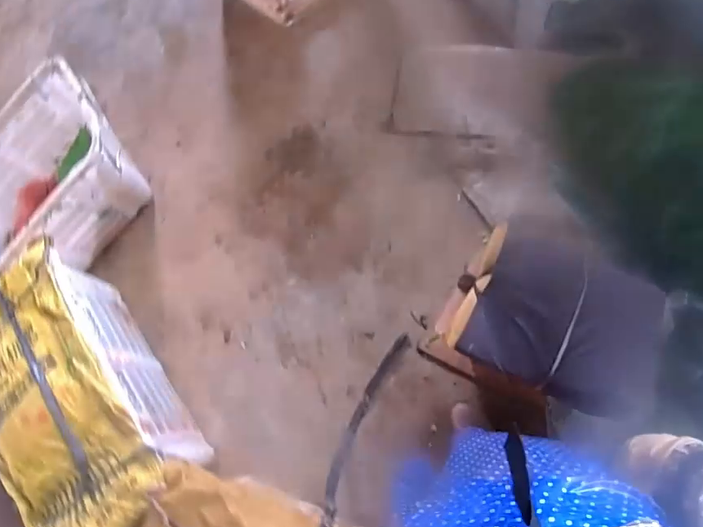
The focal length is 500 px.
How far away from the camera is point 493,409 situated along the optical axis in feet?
3.725

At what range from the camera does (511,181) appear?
1.249 meters

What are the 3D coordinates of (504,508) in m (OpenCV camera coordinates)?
(0.136, 0.228, 0.407)

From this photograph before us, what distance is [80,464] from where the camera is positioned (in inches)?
35.66

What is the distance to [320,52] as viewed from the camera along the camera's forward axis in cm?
141.8

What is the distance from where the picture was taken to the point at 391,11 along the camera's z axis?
1402 millimetres

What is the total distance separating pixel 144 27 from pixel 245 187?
81.6 centimetres

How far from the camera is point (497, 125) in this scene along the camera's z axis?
1.263 meters

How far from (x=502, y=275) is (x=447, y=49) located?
2.388ft

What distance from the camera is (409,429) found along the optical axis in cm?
116.3

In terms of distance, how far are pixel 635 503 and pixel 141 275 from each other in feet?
4.486

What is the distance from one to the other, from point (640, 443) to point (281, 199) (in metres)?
1.084

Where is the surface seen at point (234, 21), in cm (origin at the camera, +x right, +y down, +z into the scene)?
(-40.6, -80.1, 150.7)

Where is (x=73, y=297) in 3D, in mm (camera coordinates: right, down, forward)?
(-640, 77, 1020)

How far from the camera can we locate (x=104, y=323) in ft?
3.614

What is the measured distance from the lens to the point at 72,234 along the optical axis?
1.230 metres
